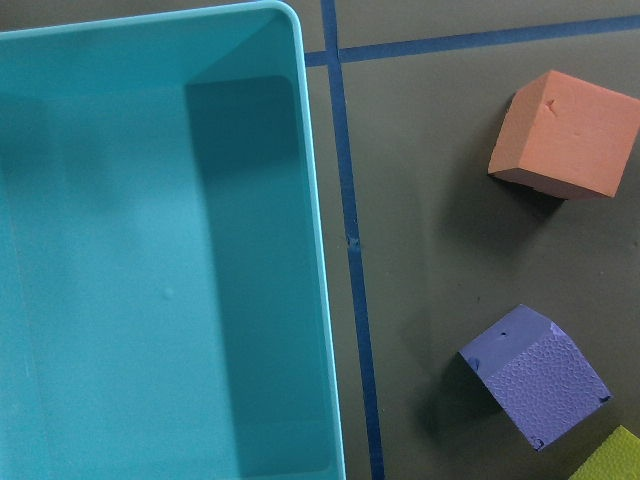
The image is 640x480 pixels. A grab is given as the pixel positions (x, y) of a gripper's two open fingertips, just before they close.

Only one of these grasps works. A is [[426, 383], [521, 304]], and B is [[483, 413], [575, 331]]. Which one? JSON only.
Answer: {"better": "B", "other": "slips"}

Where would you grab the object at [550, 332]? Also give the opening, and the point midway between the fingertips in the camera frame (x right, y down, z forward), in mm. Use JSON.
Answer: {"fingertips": [[480, 407], [576, 335]], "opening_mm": 83, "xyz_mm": [146, 91, 326]}

